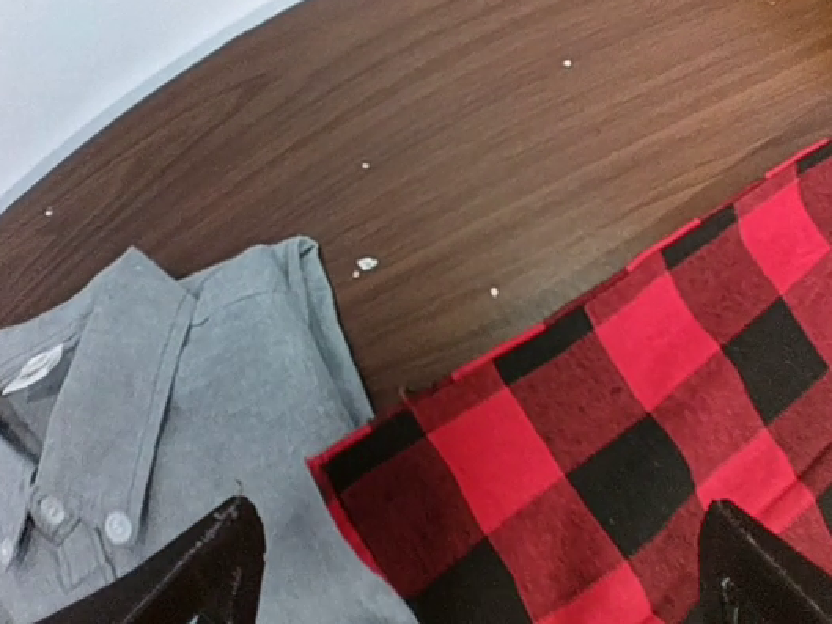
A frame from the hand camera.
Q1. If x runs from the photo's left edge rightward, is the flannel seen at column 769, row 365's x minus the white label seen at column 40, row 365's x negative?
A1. No

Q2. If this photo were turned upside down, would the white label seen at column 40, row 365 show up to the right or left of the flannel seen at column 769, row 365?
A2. Right

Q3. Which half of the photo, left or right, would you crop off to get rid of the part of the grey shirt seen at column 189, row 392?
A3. Left

